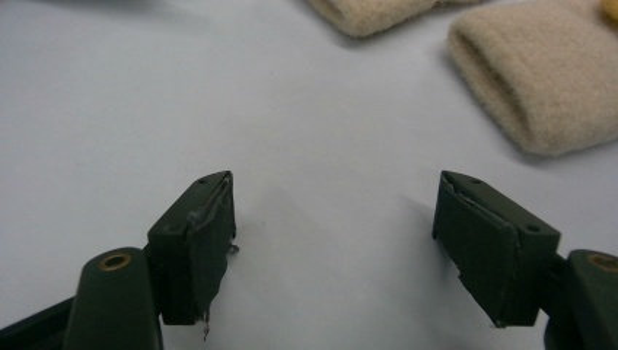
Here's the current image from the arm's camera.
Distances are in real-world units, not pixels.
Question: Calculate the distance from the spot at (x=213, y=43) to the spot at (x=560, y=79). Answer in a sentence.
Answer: The distance separating the spot at (x=213, y=43) and the spot at (x=560, y=79) is roughly 0.148 m.

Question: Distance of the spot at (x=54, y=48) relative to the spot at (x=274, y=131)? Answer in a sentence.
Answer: The 3D distance between the spot at (x=274, y=131) and the spot at (x=54, y=48) comes to 0.122 m.

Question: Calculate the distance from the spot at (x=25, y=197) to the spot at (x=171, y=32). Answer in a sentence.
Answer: The spot at (x=25, y=197) and the spot at (x=171, y=32) are 0.098 m apart.

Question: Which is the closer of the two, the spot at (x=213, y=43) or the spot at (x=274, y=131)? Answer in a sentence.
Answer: Looking at the spot at (x=213, y=43) and the spot at (x=274, y=131), what sits nearer the lens is the spot at (x=274, y=131).

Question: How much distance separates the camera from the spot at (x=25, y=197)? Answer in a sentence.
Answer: In this image, the depth of the spot at (x=25, y=197) is roughly 0.114 m.

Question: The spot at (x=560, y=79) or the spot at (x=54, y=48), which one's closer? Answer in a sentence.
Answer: In this photo, of the spot at (x=54, y=48) and the spot at (x=560, y=79), the one closer to the camera is the spot at (x=560, y=79).

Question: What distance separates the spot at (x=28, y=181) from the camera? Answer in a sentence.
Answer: The spot at (x=28, y=181) sits 0.117 m from the camera.

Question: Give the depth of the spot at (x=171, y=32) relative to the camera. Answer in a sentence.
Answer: The camera sees the spot at (x=171, y=32) at a depth of 0.160 m.

